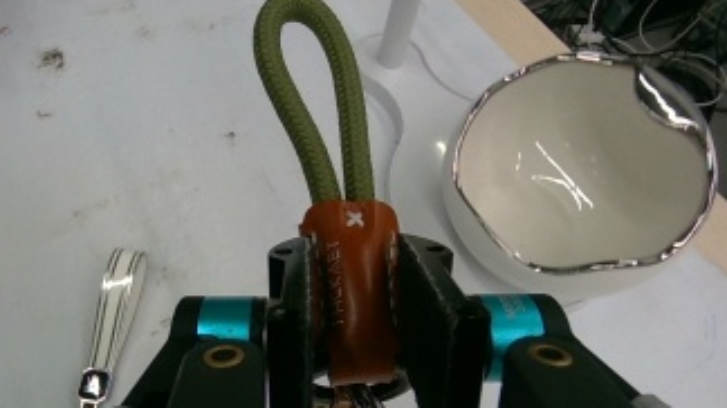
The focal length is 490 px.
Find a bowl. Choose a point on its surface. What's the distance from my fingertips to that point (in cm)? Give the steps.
Where the fingertips would meet: pixel (343, 287), depth ≈ 11.2 cm
Bowl: pixel (584, 167), depth ≈ 30.6 cm
Ahead = object depth - fingertip depth = 30.6 - 11.2 = 19.4 cm
Right of the fingertips ≈ 16.8 cm
Down from the fingertips ≈ -6.5 cm
Straight-line distance = √(ahead² + right² + down²) = √(19.4² + 16.8² + (-6.5)²) = 26.5 cm
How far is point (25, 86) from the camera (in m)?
0.361
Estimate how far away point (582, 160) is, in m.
0.304
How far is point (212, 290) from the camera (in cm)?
30.2
